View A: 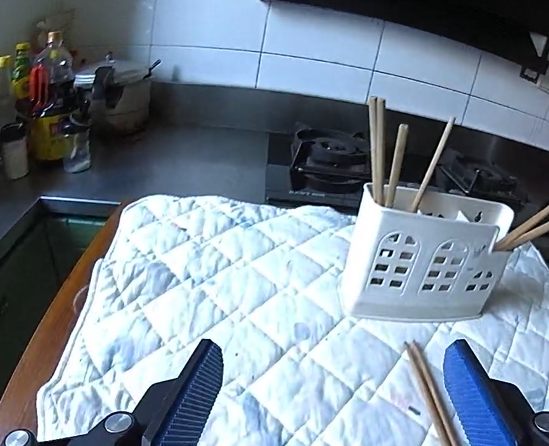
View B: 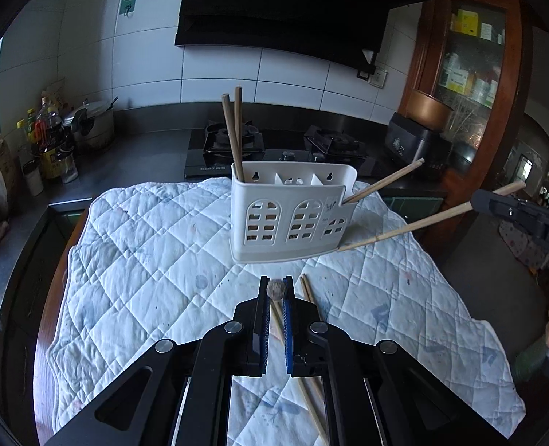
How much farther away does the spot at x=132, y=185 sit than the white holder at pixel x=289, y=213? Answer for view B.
0.206 m
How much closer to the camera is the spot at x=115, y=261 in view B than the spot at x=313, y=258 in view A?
0.222 m
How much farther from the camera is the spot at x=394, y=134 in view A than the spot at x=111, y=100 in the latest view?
0.414 m
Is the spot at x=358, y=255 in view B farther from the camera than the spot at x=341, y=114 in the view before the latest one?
no
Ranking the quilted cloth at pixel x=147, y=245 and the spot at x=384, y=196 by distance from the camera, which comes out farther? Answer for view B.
the spot at x=384, y=196
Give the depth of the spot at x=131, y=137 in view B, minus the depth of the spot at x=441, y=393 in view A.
0.436 m
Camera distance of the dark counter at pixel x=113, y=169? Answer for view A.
0.757 m
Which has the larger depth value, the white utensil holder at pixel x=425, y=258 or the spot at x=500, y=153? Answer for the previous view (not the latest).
the spot at x=500, y=153
